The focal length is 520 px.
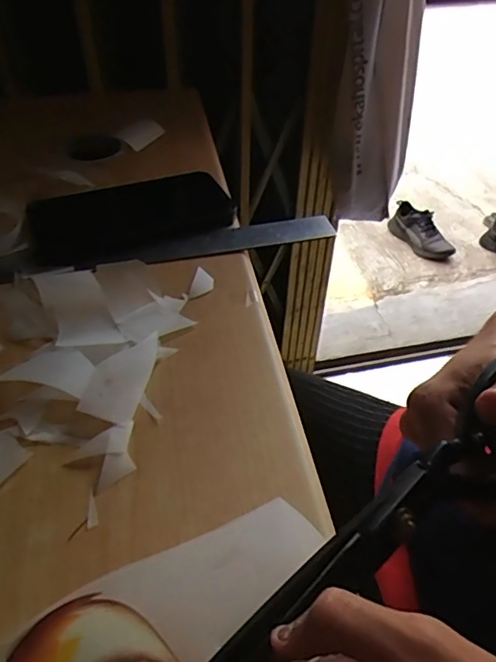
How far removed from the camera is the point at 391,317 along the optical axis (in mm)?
1452

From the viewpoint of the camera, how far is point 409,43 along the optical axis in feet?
2.230

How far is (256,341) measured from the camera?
1.083 feet

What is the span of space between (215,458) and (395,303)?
1.320m

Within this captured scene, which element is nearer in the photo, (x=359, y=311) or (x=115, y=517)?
(x=115, y=517)

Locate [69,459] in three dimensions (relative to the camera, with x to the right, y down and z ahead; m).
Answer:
(-0.090, 0.065, 0.262)

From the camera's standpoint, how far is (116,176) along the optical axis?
18.34 inches

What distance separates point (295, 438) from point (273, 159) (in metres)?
0.682

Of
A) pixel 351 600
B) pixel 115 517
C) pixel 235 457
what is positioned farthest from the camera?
pixel 235 457

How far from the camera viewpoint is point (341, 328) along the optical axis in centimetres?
141.1

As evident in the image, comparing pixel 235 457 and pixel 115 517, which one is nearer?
pixel 115 517

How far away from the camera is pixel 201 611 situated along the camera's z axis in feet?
0.676

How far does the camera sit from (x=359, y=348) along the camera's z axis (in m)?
1.365

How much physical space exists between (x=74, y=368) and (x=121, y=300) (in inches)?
2.48

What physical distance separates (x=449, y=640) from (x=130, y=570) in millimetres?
129

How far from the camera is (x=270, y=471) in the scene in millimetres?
263

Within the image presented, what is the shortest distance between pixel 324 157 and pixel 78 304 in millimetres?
655

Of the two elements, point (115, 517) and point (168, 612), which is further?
point (115, 517)

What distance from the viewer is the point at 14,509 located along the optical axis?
0.244m

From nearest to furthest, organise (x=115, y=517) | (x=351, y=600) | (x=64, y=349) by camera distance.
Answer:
(x=351, y=600)
(x=115, y=517)
(x=64, y=349)

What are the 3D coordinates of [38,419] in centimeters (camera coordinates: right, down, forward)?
(-11.3, 4.8, 28.0)

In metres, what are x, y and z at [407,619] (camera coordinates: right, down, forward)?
(0.052, 0.095, 0.170)
